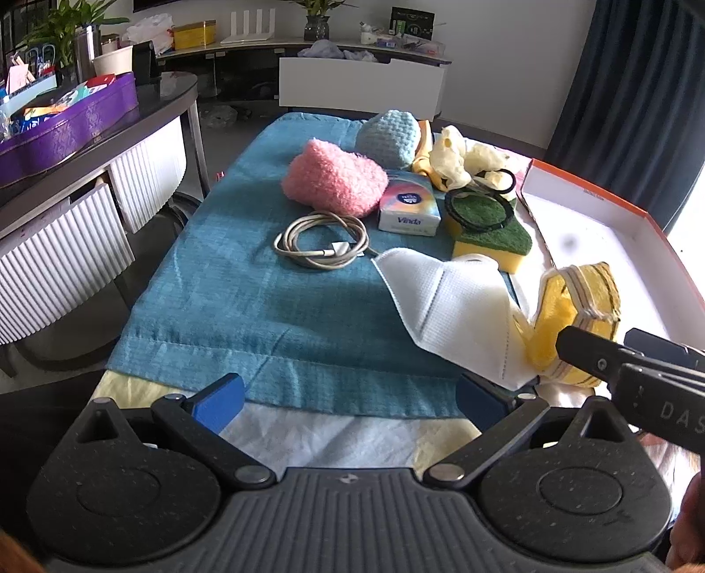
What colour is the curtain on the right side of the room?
Dark blue-grey
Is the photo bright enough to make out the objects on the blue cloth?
Yes, the objects on the cloth are well lit and easy to make out.
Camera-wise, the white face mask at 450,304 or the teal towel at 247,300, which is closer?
white face mask
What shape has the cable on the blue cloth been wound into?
A round coil
